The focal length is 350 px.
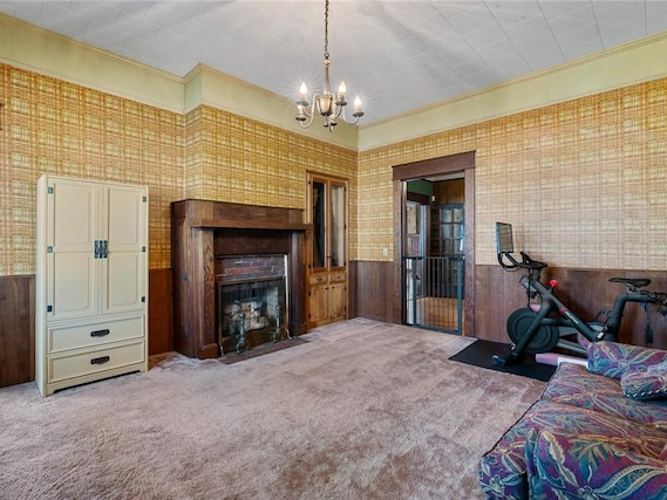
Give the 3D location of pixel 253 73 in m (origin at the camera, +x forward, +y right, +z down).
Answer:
(4.30, -1.00, -2.21)

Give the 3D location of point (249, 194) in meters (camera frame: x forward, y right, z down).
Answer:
(4.61, -1.13, -0.74)

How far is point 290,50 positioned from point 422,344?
391 centimetres

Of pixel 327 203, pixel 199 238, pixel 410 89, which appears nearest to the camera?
pixel 199 238

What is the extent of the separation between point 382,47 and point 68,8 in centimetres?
301

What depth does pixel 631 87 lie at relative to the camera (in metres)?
3.91

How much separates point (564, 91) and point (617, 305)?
259cm

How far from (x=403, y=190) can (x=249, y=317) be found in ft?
10.6

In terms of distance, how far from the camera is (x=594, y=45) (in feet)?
12.7

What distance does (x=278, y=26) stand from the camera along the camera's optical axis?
3.38 m

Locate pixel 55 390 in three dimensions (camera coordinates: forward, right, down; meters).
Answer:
(3.01, -2.47, 1.25)

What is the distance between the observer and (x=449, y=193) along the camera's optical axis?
904cm

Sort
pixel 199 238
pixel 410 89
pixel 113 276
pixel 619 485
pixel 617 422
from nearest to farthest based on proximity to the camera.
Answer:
pixel 619 485
pixel 617 422
pixel 113 276
pixel 199 238
pixel 410 89

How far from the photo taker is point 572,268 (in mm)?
4260

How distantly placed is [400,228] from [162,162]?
3657 mm

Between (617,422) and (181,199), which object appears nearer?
(617,422)

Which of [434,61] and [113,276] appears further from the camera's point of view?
[434,61]

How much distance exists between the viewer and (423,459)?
2133 mm

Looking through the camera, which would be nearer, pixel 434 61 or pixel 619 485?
pixel 619 485

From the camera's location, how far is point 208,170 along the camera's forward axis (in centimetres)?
416

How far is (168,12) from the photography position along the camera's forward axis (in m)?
3.14

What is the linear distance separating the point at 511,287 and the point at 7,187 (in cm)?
570

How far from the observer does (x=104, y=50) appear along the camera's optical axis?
3685 mm
